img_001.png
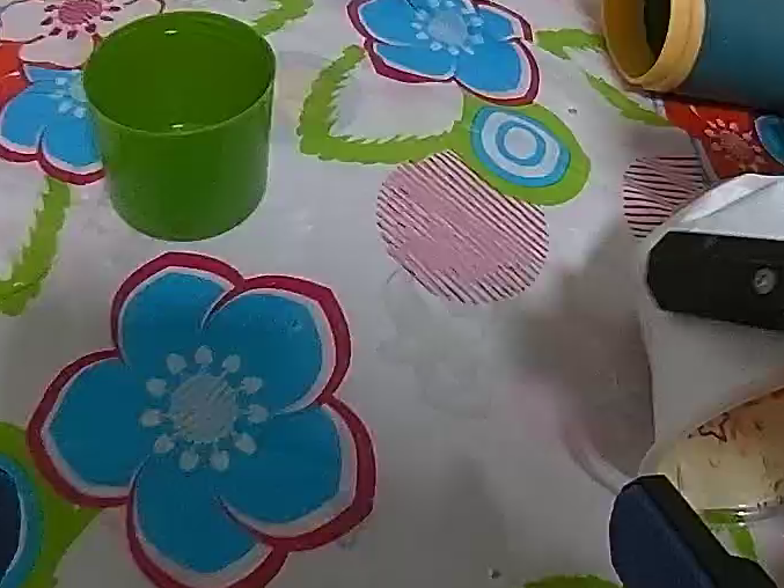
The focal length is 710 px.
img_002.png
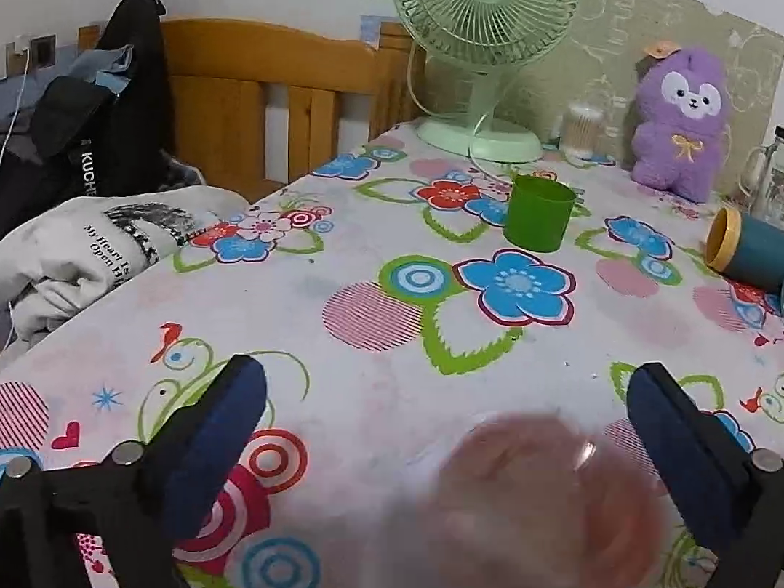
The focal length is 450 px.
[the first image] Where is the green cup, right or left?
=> Left
